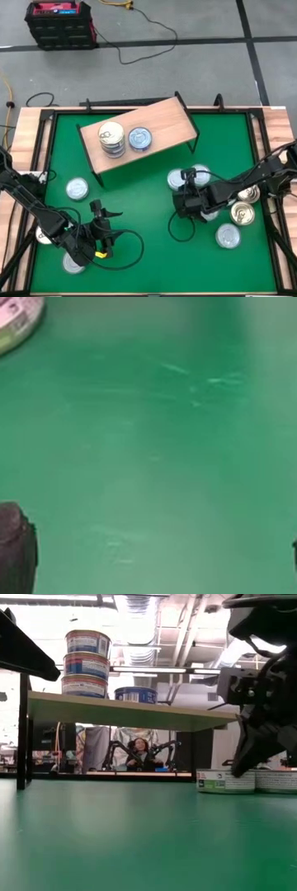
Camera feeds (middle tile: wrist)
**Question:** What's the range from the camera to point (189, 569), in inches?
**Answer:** 9.2

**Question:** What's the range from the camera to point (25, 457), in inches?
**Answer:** 11.2

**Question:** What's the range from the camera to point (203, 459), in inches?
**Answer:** 10.4

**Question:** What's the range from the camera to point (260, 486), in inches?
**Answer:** 9.9

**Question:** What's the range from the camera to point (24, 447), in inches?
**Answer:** 11.4

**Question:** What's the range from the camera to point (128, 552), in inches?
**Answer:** 9.6

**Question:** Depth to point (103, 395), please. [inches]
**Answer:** 11.9

